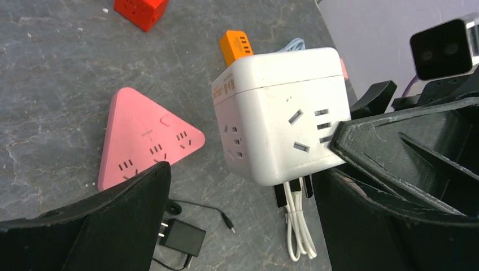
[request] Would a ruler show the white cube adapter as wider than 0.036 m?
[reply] yes
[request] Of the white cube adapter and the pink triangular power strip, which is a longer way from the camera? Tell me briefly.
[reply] Probably the pink triangular power strip.
